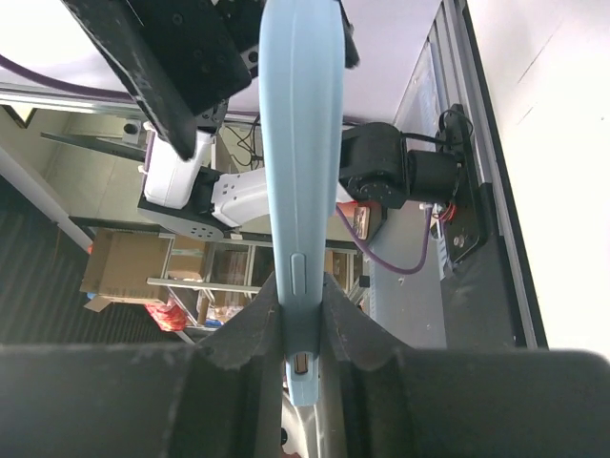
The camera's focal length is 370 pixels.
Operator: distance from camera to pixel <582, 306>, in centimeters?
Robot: approximately 25.4cm
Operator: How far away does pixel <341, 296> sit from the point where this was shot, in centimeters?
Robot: approximately 11.1cm
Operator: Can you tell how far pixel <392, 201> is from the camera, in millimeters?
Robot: approximately 438mm
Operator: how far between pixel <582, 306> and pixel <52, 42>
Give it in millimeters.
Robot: approximately 897mm
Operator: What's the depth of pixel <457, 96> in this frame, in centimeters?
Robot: approximately 48.7cm
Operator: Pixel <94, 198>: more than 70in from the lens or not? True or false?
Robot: true
